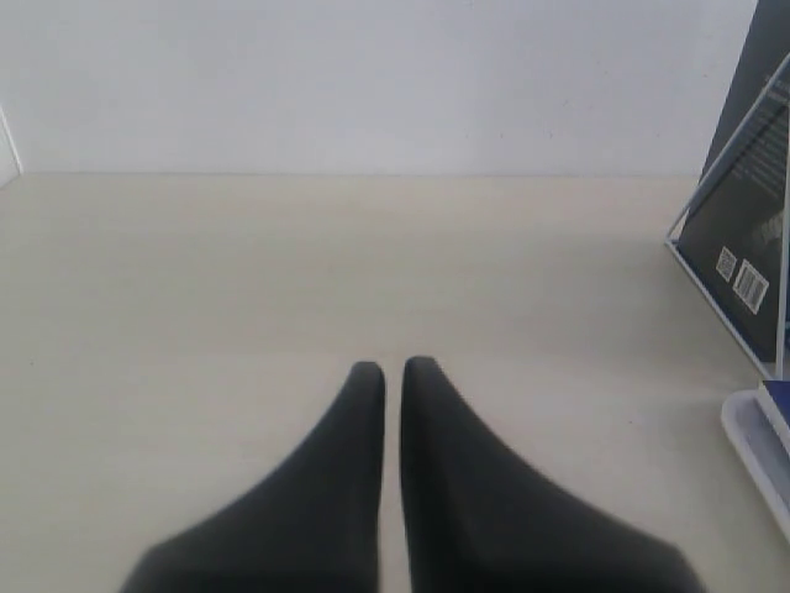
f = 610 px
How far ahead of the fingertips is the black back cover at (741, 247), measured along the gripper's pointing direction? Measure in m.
0.315 m.

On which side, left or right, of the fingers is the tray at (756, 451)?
Right.

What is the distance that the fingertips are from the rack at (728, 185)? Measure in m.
0.431 m.

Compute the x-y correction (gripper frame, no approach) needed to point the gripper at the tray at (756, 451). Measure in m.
Right by 0.201 m, down by 0.143 m.

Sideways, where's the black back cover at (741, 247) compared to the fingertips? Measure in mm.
Right by 247 mm.

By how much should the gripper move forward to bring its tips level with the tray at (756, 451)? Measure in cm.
18.4 cm.

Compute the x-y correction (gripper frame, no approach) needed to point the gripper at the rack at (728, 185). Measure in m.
Right by 0.249 m, down by 0.031 m.

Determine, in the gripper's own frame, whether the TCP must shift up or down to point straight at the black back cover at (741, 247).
Down.

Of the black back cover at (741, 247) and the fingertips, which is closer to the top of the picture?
The black back cover at (741, 247).

